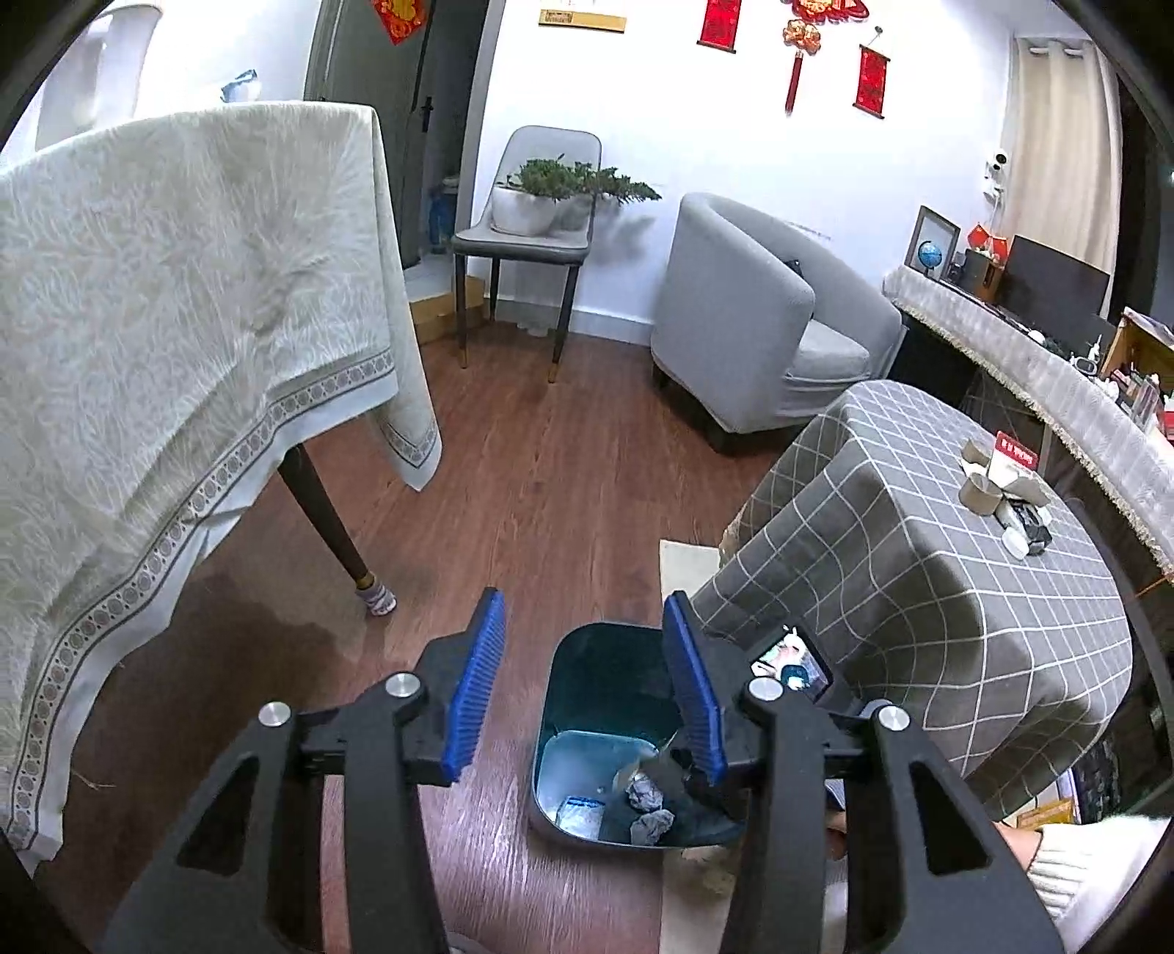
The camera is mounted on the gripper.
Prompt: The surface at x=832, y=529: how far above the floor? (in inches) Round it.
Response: approx. 18 inches

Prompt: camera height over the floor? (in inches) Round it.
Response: approx. 26 inches

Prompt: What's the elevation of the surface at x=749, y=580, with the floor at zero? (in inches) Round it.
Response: approx. 14 inches

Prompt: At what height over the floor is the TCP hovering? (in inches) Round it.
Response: approx. 22 inches

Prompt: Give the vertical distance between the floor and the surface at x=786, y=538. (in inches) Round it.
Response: approx. 17 inches

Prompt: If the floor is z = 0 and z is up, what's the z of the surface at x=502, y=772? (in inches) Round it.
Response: approx. 0 inches

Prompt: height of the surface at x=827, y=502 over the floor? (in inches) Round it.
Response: approx. 19 inches

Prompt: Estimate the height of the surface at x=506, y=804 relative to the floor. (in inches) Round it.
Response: approx. 0 inches

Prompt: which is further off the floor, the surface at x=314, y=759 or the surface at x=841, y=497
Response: the surface at x=314, y=759

